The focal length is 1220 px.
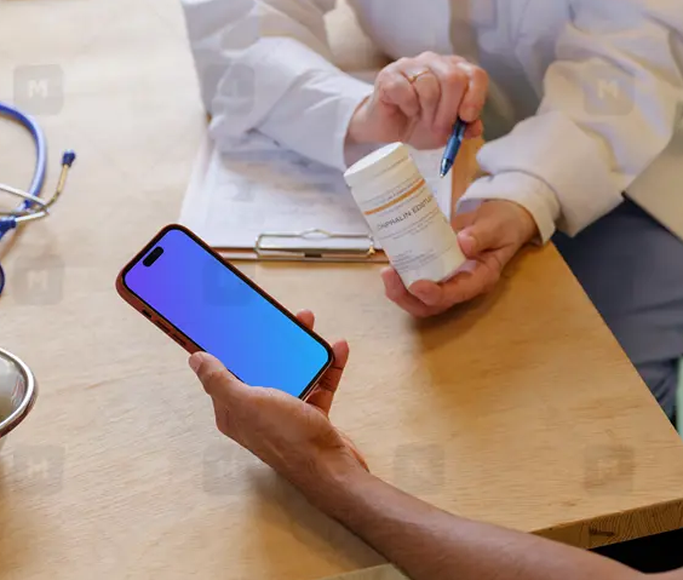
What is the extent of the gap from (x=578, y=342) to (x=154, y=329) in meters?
0.33

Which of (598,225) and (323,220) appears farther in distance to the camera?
(598,225)

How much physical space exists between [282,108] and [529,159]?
0.23m

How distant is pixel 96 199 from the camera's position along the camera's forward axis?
1086 millimetres

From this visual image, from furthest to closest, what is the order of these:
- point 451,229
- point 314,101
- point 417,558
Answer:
point 314,101
point 451,229
point 417,558

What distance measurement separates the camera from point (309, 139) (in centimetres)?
112

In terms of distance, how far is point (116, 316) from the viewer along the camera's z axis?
97 cm

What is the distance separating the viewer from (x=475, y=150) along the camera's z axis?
3.74ft

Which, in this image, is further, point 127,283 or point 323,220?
point 323,220

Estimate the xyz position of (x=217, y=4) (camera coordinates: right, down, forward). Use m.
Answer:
(-0.12, -0.28, 1.21)

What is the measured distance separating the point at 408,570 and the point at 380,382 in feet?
0.56

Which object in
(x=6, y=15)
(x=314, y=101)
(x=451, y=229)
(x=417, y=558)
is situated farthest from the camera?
(x=6, y=15)

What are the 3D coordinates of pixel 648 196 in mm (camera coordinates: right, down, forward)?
(317, -96, 1262)

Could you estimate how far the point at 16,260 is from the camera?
1.02 m

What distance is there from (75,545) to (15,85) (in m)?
0.60

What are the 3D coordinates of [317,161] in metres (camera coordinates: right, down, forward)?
(-0.02, -0.12, 1.14)

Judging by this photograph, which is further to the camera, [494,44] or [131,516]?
[494,44]

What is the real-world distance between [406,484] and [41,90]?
2.04 feet

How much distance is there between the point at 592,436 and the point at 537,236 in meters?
0.24

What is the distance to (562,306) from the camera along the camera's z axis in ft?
3.19

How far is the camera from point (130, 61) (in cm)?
129

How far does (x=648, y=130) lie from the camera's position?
1140mm

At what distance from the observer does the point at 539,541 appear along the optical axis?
0.77 meters
